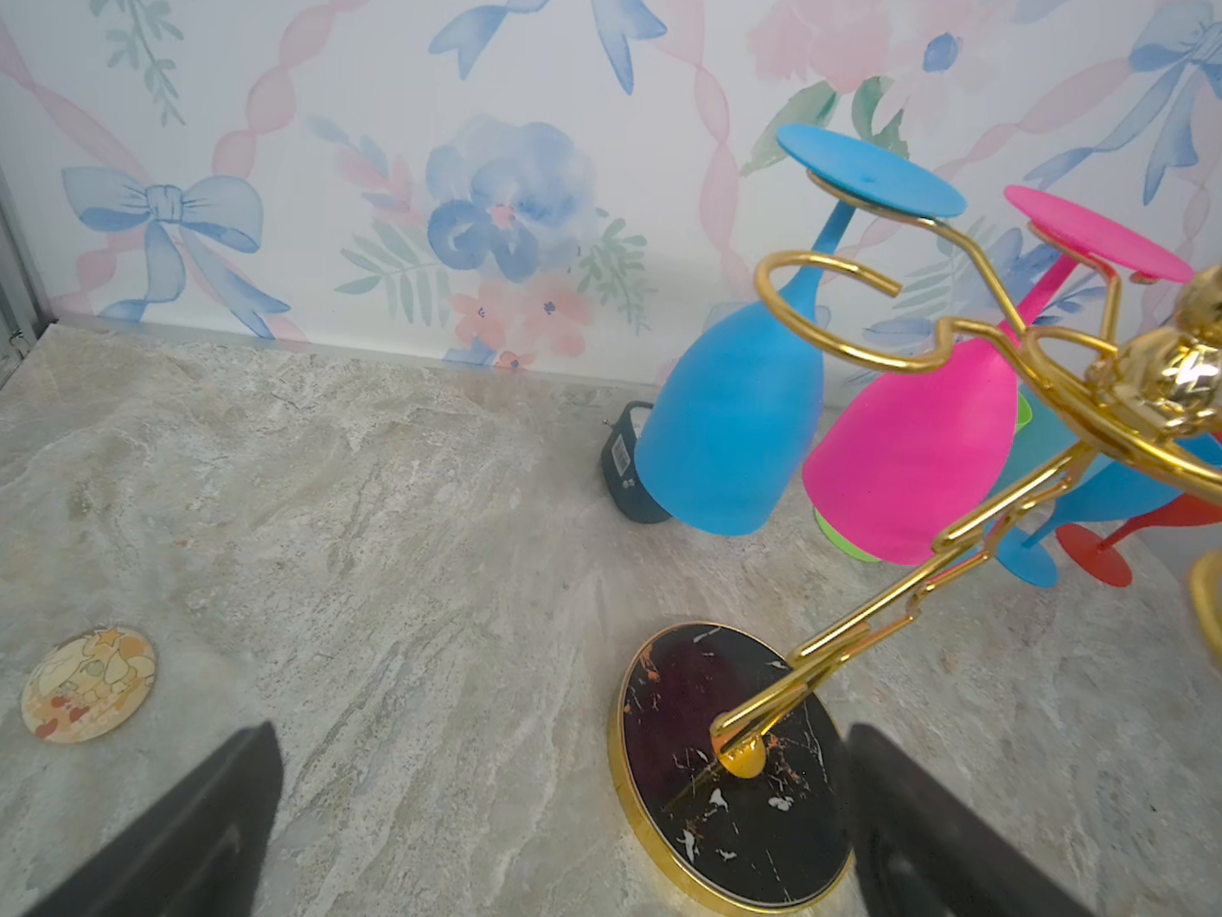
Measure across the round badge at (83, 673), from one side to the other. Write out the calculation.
Physical size ~ 5.4 cm
Opposite edges: (68, 640), (109, 729)
Size in pixels = sqrt((109 - 68)**2 + (729 - 640)**2) = 98 px
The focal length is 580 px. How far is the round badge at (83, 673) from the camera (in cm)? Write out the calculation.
Depth = focal length * physical size / size in pixels = 580 * 5.4 / 98 = 32.0 cm
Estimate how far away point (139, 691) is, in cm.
31.5
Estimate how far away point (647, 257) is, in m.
0.559
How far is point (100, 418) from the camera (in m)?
0.430
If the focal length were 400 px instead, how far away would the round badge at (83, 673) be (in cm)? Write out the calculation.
Depth = focal length * physical size / size in pixels = 400 * 5.4 / 98 = 22.0 cm
